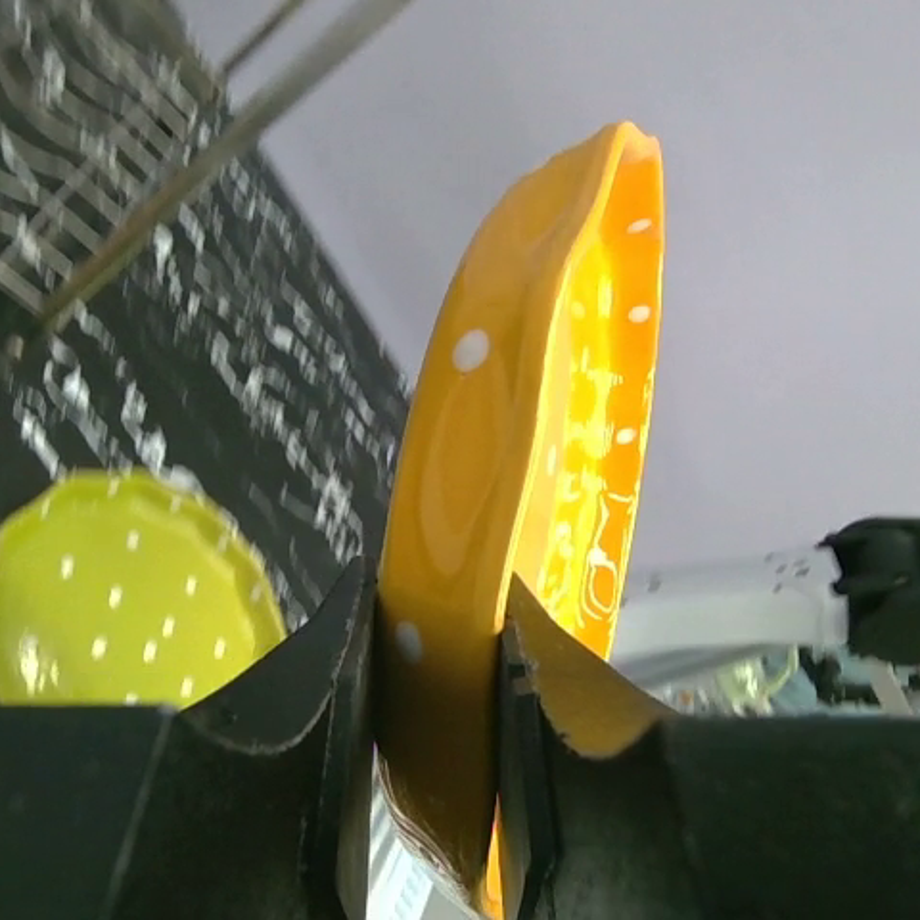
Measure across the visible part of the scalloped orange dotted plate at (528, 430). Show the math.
True size ~ 13.0 cm
Edges: (450, 878), (574, 149)
Apparent size = sqrt((574 - 450)**2 + (878 - 149)**2) = 739 px
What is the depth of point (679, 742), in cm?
3.7
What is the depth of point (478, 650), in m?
0.108
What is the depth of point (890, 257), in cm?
72.1
